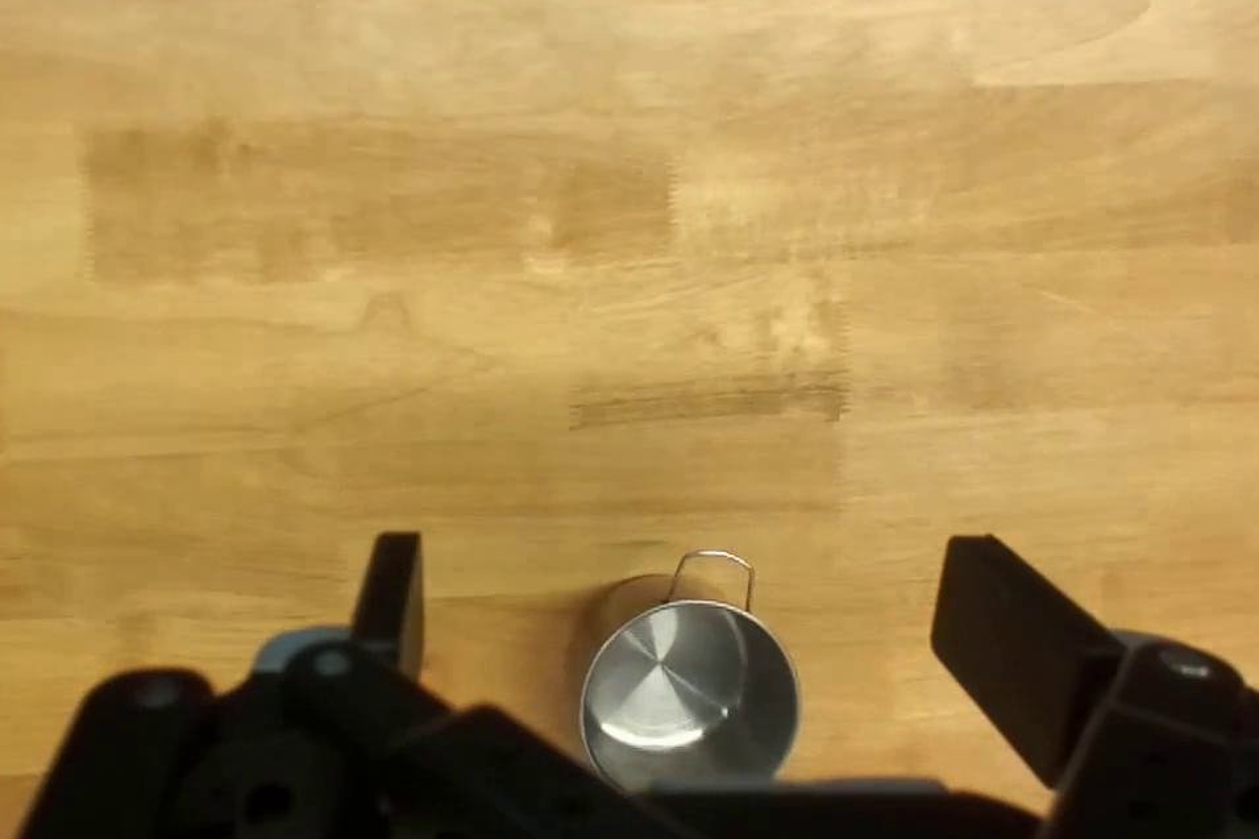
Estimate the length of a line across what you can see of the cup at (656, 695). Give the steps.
Physical span: about 10.1 cm
Opposite edges: (579, 700), (797, 686)
Span in the image = sqrt((797 - 579)^2 + (700 - 686)^2) = 218 px
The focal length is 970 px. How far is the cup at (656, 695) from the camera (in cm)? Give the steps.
Depth = focal length * physical span / span in the image = 970 * 10.1 / 218 = 44.9 cm
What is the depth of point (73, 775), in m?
0.09
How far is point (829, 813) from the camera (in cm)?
9.2
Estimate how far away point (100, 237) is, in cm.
44.6
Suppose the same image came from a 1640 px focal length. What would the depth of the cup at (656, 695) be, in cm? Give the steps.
Depth = focal length * physical span / span in the image = 1640 * 10.1 / 218 = 76.0 cm
